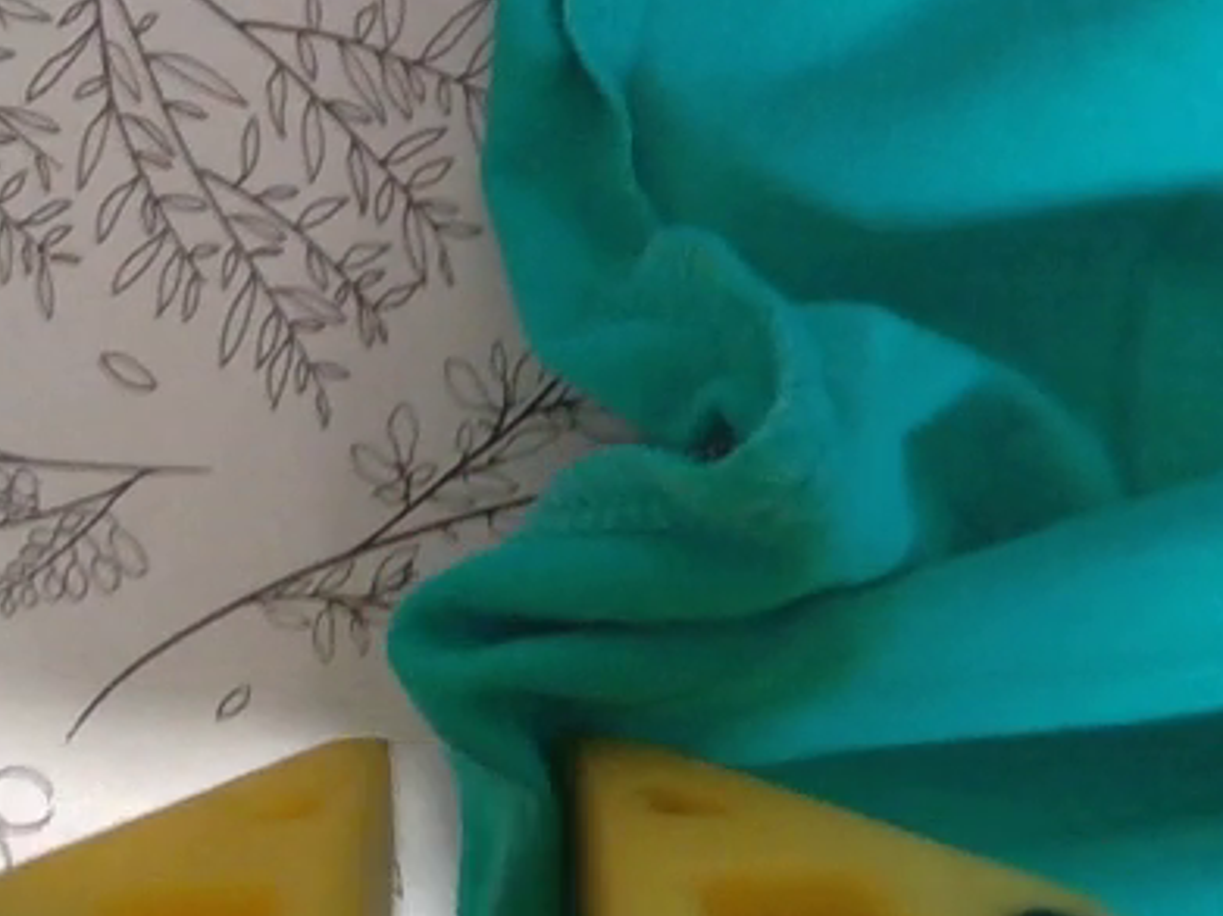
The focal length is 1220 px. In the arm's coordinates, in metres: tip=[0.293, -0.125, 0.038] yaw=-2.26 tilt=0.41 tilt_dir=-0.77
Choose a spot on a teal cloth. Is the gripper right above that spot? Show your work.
Teal cloth: at (968, 148)
Spot straight below the gripper: (481, 757)
Error right in the picture ≈ 0.044 m
Error up in the picture ≈ 0.050 m
Picture right, in the arm's axes = (cos(yaw), sin(yaw)) = (cos(-2.26), sin(-2.26)) = (-0.636, -0.772)
Picture up, in the arm's axes = (-sin(yaw), cos(yaw)) = (0.772, -0.636)
Move = error right × picture right + error up × picture up = 0.044 × (-0.636, -0.772) + 0.050 × (0.772, -0.636) = (0.011, -0.066) m
Target = tip + move = (0.293, -0.125) + (0.011, -0.066) = (0.304, -0.191) m
Distance to move = √(0.011² + (-0.066)²) = 0.067 m
Lined up (within 0.02 m)? 0.067 ≥ 0.02, so no
